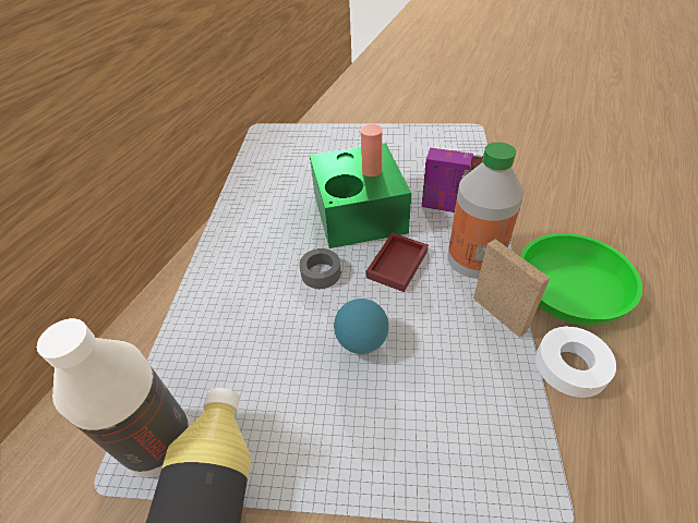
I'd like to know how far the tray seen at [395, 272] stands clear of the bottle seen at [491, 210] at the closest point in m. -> approx. 0.025 m
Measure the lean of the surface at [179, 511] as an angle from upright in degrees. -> approx. 90 degrees
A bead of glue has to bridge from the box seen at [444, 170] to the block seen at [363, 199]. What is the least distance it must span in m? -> approx. 0.033 m
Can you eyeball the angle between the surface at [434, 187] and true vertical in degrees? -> approx. 0 degrees
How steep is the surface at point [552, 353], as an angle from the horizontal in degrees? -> approx. 0 degrees
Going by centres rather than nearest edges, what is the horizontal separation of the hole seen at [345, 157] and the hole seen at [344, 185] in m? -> approx. 0.062 m
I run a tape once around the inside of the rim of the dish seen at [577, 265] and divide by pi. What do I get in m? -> approx. 0.120 m
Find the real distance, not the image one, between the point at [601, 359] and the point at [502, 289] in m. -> approx. 0.112 m
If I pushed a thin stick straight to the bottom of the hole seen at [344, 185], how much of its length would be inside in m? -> approx. 0.028 m
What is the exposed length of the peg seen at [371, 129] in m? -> approx. 0.059 m
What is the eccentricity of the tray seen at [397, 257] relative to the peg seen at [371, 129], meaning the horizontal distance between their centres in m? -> approx. 0.107 m
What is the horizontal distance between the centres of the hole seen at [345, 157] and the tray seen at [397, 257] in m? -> approx. 0.148 m
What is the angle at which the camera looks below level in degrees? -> approx. 47 degrees
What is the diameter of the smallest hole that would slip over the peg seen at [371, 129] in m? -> approx. 0.026 m
